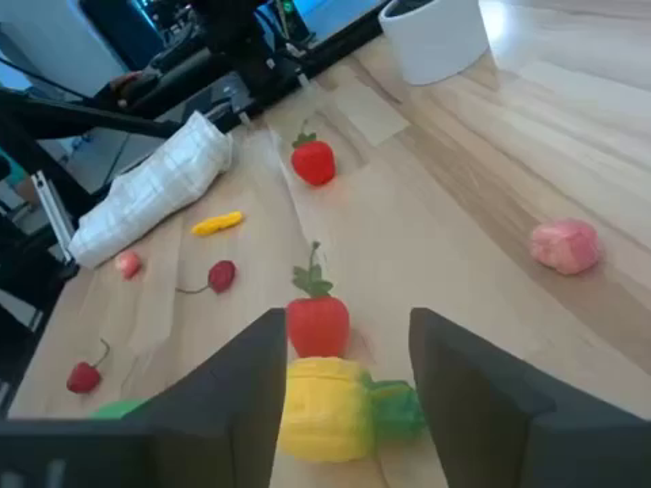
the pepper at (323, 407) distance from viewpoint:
19.6cm.
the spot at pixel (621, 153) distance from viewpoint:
27.6cm.
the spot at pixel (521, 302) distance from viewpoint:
23.7cm.
